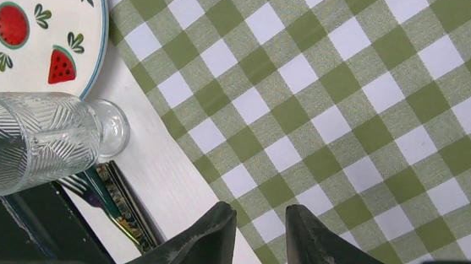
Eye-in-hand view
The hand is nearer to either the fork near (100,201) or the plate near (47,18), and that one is the fork.
